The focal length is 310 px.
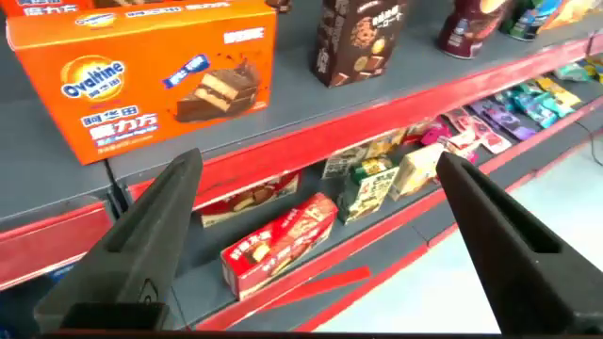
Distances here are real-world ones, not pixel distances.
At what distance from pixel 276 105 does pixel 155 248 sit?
0.824 ft

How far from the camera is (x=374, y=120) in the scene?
0.355 metres

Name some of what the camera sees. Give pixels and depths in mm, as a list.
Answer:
- orange box [140,75]: 219 mm

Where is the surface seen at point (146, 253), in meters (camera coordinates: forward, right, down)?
(0.075, -0.038, 0.021)

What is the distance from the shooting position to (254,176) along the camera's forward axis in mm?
296

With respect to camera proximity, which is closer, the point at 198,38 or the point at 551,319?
the point at 551,319

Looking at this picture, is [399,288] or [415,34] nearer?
[415,34]

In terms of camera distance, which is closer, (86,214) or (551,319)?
(551,319)

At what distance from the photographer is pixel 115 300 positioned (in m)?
0.062

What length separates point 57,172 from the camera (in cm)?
23.2

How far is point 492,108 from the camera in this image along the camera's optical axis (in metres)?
0.921

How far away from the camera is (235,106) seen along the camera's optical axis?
0.286 meters

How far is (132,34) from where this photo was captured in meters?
0.199

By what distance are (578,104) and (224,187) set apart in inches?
45.96

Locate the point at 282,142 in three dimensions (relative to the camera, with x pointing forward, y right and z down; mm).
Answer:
(298, -18, -25)

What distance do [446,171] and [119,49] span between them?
0.208 meters

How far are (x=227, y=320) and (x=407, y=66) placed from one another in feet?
1.725

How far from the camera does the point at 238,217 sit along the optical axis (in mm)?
669
